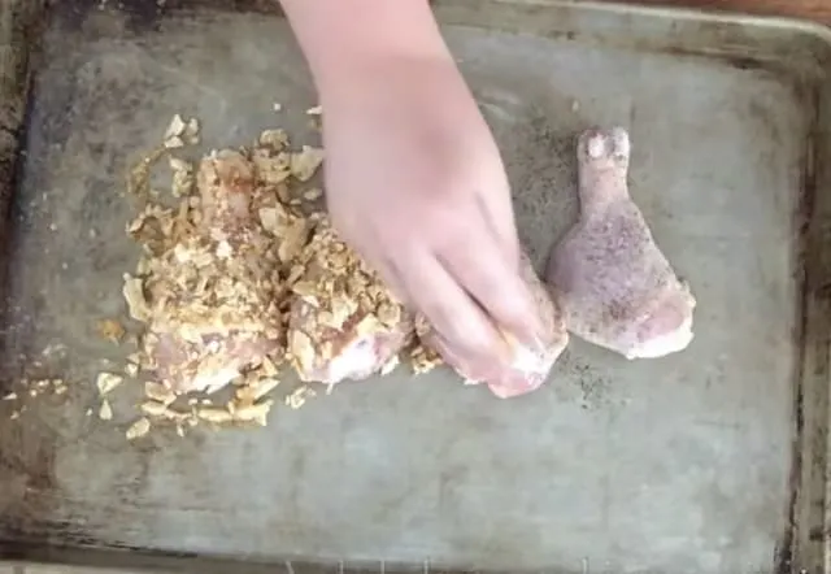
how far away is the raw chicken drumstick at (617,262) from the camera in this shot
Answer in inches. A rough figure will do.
Roughly 42 inches.
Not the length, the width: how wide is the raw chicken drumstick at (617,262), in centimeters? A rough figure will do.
The raw chicken drumstick at (617,262): about 6 centimeters.
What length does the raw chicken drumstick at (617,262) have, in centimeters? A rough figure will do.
Probably 13 centimeters.
